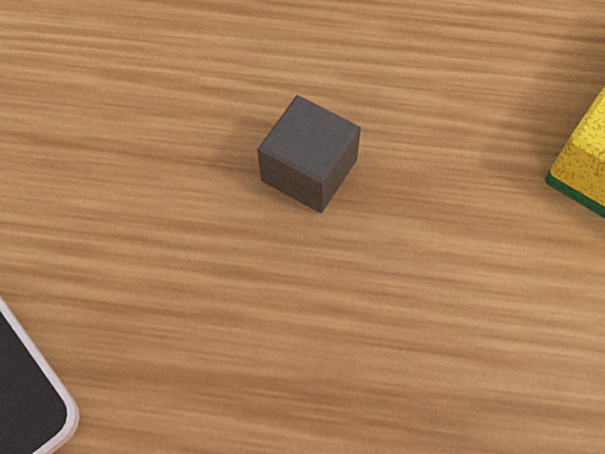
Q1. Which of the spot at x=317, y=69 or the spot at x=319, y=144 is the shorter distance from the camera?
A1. The spot at x=319, y=144

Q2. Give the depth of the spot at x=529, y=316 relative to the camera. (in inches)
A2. ~10.5 in

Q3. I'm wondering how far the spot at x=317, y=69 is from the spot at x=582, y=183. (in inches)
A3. ~4.6 in

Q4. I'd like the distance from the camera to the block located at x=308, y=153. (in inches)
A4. ~10.3 in

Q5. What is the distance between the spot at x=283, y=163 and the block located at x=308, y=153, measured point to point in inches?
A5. ~0.4 in

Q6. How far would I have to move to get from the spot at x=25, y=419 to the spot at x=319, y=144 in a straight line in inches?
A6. ~5.4 in

